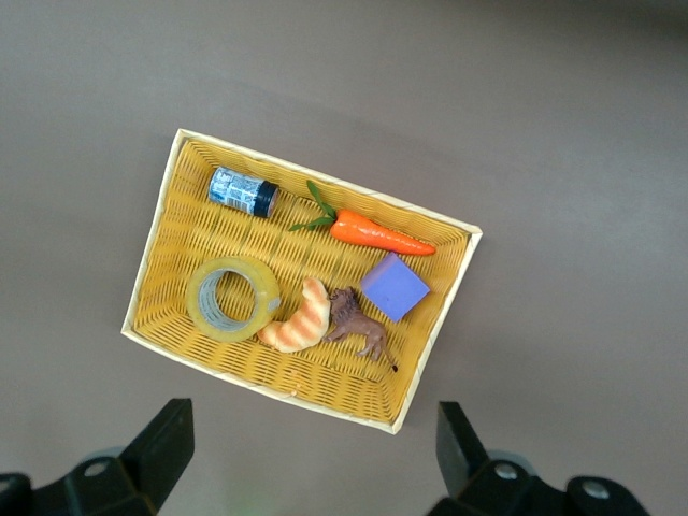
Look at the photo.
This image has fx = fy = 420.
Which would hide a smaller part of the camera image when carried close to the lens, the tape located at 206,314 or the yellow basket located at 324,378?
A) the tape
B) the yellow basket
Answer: A
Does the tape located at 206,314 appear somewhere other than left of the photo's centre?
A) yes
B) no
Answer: B
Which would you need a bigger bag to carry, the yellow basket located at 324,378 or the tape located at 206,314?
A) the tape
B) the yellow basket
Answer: B
